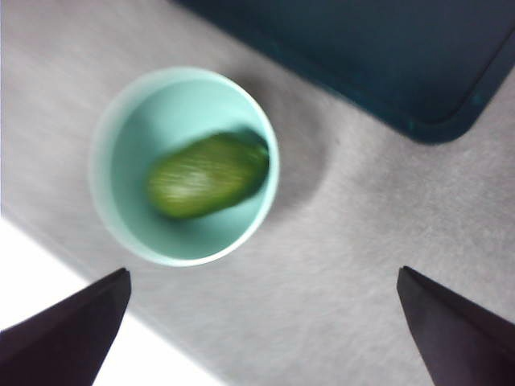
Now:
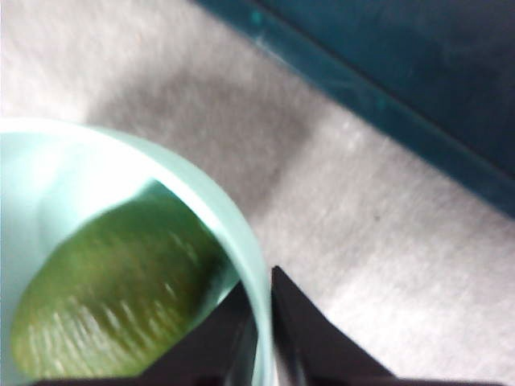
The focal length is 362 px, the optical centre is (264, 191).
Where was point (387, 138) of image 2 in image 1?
[339, 98]
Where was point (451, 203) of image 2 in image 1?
[375, 131]
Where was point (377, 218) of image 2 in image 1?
[338, 142]
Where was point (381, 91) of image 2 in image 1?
[334, 75]
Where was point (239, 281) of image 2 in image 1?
on the gripper
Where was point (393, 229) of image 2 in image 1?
[346, 147]
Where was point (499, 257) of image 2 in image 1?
[403, 159]
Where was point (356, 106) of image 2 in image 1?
[323, 83]
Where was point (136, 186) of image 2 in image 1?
[214, 123]
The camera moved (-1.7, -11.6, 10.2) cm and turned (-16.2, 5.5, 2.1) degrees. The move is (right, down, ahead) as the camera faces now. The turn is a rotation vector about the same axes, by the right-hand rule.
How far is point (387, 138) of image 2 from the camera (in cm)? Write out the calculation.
In image 1: (339, 98)
Lens distortion: small
Without the rotation = (339, 98) rotated by (16.2, -5.5, -2.1) degrees = (304, -23)
Shift in y = -23 − 138 = -161 px
Pixels from centre = -23 − 191 = -214 px
Depth = (focal length × move down − pixels from centre × move ahead) ÷ shift = (362 × (-11.6) − (-214) × 10.2) ÷ (-161) = (-4199.2 − (-2182.8)) ÷ (-161) = -2016.4 ÷ (-161) = 12.5 cm
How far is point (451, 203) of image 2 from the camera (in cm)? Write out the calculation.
In image 1: (375, 131)
Lens distortion: small
Without the rotation = (375, 131) rotated by (16.2, -5.5, -2.1) degrees = (342, 17)
Shift in y = 17 − 203 = -186 px
Pixels from centre = 17 − 191 = -174 px
Depth = (focal length × move down − pixels from centre × move ahead) ÷ shift = (362 × (-11.6) − (-174) × 10.2) ÷ (-186) = (-4199.2 − (-1774.8)) ÷ (-186) = -2424.4 ÷ (-186) = 13.0 cm
